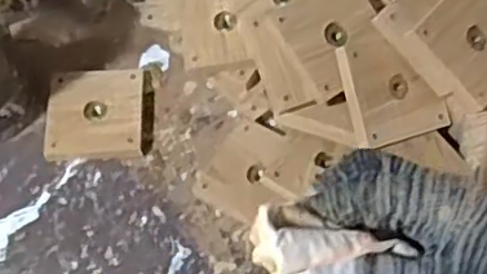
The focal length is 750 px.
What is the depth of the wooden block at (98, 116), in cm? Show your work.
Edge pixels: (45, 114), (153, 114)
Physical size ≈ 9.6 cm
Size in the image = 153 − 45 = 108 px
Depth = focal length × physical size ÷ size in the image = 750 × 9.6 ÷ 108 = 66.7 cm
